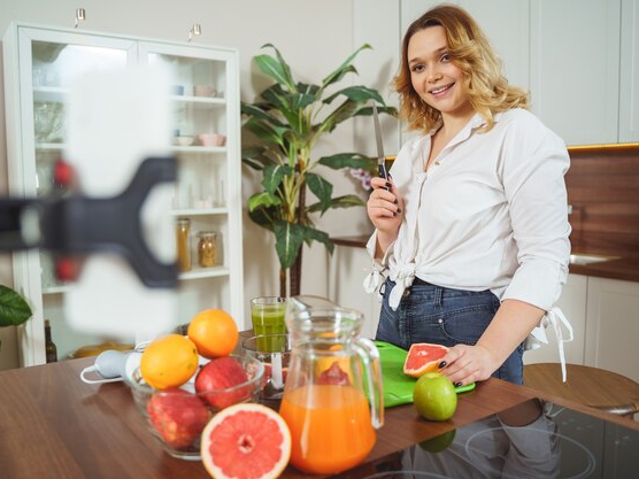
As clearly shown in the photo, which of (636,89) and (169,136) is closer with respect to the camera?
(169,136)

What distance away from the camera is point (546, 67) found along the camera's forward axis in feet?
8.69

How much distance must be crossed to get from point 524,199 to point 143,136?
43.9 inches

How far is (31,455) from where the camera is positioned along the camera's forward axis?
0.78m

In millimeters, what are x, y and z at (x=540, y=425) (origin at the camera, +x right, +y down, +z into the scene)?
(332, 280, 857)

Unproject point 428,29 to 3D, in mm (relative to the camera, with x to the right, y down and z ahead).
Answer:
(269, -521, 1410)

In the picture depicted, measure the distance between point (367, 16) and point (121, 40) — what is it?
5.87ft

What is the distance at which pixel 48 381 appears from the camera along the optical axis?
112 cm

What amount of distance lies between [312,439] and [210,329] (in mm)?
227

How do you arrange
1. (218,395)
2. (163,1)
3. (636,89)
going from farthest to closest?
(163,1) > (636,89) > (218,395)

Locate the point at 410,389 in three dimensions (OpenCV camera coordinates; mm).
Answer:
(155, 255, 964)

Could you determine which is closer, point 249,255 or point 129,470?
point 129,470

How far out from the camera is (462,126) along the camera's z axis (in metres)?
1.45

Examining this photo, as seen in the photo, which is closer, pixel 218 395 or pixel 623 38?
pixel 218 395

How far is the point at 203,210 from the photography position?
2.88m

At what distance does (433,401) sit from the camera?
85 cm

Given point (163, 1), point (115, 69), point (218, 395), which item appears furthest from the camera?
point (163, 1)

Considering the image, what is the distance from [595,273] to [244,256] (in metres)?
2.06

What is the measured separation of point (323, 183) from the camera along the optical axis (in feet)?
10.5

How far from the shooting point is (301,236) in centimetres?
315

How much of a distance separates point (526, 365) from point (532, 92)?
1.45 m

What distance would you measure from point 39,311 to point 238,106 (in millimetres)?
1414

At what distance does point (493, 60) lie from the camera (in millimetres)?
1360
